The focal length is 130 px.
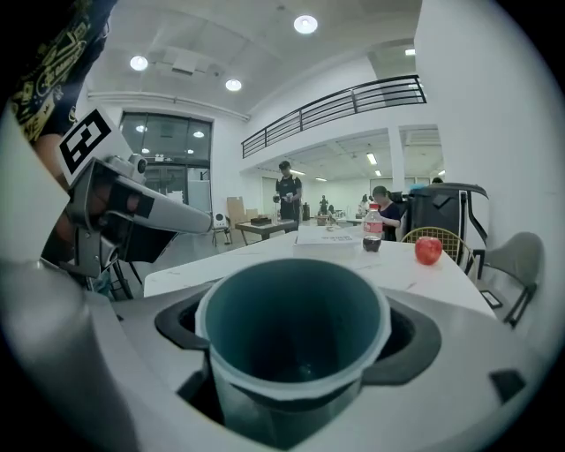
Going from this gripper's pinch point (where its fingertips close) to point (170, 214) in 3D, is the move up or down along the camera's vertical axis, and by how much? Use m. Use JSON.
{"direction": "up", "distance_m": 0.062}

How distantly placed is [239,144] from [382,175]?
6.574 metres

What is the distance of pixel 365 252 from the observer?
39.4 centimetres

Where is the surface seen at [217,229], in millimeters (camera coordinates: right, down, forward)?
(-1604, 143, 2944)

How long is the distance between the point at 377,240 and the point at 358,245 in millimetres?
81

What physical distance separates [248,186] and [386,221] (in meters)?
5.476

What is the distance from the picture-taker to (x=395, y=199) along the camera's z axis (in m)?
1.441

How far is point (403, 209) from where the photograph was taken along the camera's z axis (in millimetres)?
1314

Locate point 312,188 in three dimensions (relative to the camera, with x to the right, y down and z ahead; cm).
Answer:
(133.5, -173.1, 631.0)

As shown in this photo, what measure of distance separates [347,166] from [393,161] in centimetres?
317.3

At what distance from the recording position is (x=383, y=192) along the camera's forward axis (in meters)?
1.337

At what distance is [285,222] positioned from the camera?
1644 mm

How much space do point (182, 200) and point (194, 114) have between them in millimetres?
3279

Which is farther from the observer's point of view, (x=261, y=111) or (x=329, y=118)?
(x=261, y=111)

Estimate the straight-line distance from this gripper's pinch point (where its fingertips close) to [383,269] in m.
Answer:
0.313

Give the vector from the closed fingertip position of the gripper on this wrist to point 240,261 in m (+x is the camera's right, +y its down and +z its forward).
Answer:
(-0.129, 0.061, 0.276)

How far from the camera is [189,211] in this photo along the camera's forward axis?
115 mm

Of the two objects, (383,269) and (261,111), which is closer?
(383,269)

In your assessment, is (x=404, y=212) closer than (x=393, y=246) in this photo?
No

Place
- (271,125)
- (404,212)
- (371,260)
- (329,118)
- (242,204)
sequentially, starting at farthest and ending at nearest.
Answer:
(242,204) > (271,125) > (329,118) > (404,212) > (371,260)

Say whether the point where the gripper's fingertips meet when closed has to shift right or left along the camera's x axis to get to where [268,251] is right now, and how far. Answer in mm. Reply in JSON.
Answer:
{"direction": "left", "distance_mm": 53}

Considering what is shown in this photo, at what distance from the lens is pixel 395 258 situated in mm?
329

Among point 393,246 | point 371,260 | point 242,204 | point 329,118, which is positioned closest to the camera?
point 371,260

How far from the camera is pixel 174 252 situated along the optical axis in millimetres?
2490

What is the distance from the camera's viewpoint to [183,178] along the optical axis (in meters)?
3.923

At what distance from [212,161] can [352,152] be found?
487.1cm

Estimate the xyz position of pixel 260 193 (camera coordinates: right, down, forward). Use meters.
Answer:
(-1.186, -1.449, 6.249)
